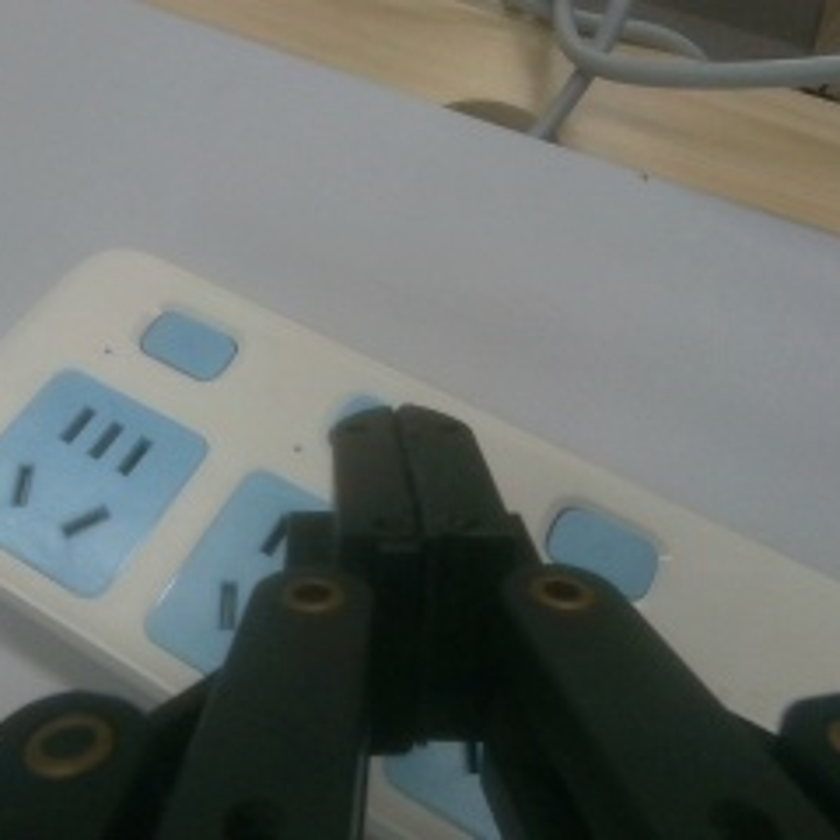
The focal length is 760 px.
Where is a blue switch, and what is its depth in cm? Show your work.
Position in the image: (183, 341)
Endpoints: (152, 326), (228, 364)
Span in the image = √((228 - 152)² + (364 - 326)²) = 85 px
Physical span ≈ 1.7 cm
Depth = focal length · physical span / span in the image = 760 · 1.7 / 85 = 15.2 cm
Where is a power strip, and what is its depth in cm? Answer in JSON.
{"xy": [103, 470], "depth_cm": 13.3}
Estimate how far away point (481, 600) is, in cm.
8.0
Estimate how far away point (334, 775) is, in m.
0.051
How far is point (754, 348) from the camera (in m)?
0.191
